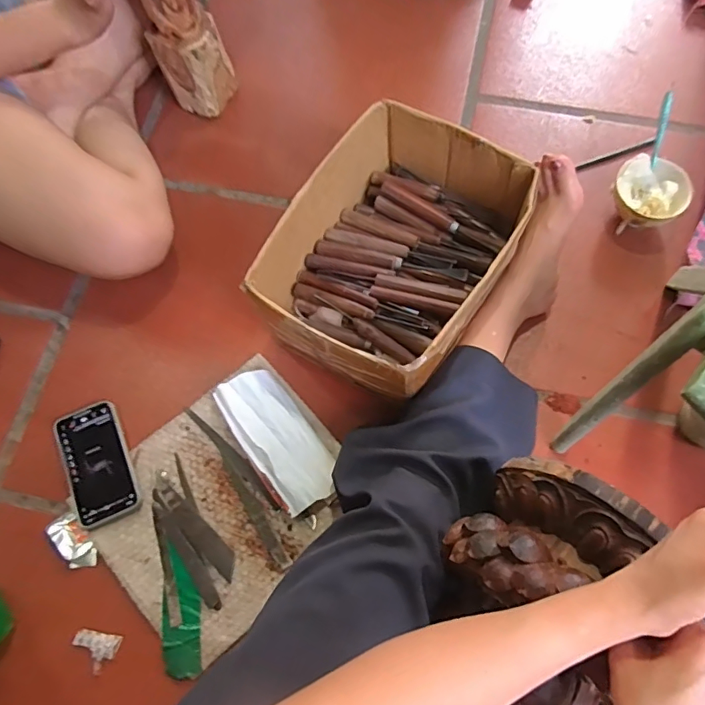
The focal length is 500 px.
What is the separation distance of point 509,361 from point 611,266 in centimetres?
22.2

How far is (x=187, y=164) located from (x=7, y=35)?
0.792ft

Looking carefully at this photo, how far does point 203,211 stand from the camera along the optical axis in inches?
32.07

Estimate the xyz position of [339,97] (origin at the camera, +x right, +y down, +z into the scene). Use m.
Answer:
(-0.014, -0.411, 0.888)

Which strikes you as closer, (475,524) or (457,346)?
(475,524)

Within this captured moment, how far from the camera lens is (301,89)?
0.899 metres

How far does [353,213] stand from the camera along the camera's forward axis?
0.713 meters

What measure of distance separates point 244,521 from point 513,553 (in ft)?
1.201

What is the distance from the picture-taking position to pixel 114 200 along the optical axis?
0.658 m

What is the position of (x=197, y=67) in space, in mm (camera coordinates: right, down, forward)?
(-217, -405, 814)

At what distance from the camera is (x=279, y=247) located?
0.622 metres

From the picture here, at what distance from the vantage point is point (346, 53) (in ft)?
3.042

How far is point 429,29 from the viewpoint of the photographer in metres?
0.931

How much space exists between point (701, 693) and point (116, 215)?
730mm

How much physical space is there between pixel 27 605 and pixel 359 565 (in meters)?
0.427

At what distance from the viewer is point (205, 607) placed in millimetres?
578

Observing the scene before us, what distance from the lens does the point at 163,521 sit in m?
0.630

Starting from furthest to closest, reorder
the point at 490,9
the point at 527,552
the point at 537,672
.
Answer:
the point at 490,9 → the point at 527,552 → the point at 537,672

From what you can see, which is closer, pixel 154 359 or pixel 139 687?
pixel 139 687

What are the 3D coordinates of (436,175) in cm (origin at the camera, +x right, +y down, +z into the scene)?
(12.2, -24.2, 72.3)

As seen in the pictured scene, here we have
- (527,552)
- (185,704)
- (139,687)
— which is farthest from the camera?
(139,687)

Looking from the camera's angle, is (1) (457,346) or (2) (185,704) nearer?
(2) (185,704)

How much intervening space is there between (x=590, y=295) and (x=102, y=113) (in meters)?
0.720
